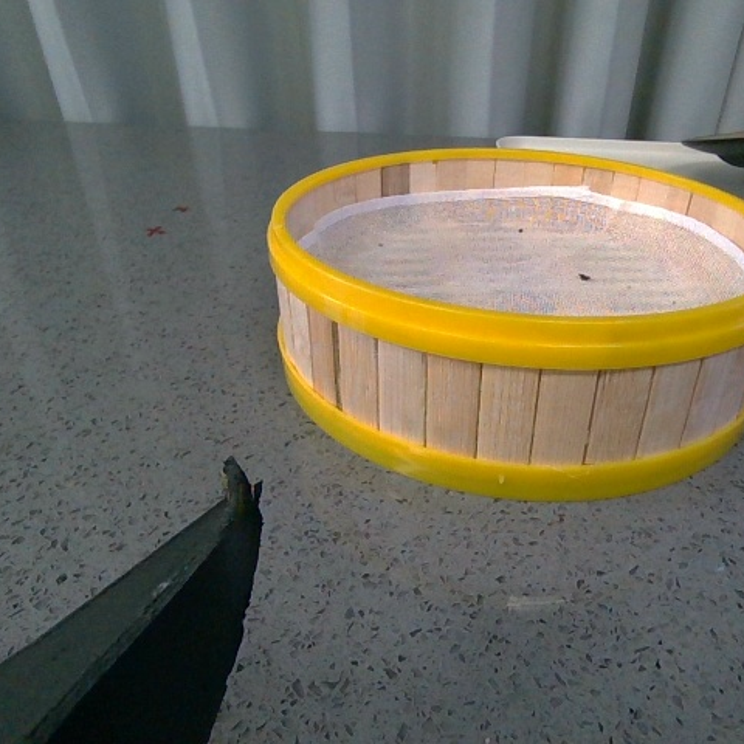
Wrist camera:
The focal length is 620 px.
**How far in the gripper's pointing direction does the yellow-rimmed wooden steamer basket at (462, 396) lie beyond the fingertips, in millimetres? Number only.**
86

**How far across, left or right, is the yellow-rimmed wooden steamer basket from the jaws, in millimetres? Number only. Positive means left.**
7

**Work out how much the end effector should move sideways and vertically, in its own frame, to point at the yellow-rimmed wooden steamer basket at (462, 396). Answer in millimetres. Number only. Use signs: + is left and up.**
7, -31

